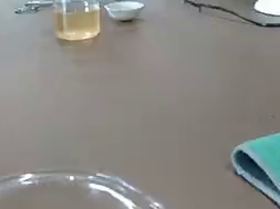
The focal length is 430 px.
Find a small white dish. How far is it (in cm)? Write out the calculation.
Location: (122, 9)
Opposite edges: (107, 11), (141, 11)
Size in pixels = 141 - 107 = 34 px
True size ≈ 5.8 cm
Depth = focal length · true size / size in pixels = 430 · 5.8 / 34 = 73.4 cm
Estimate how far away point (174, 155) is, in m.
0.308
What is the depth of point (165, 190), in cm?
26.9
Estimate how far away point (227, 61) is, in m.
0.502
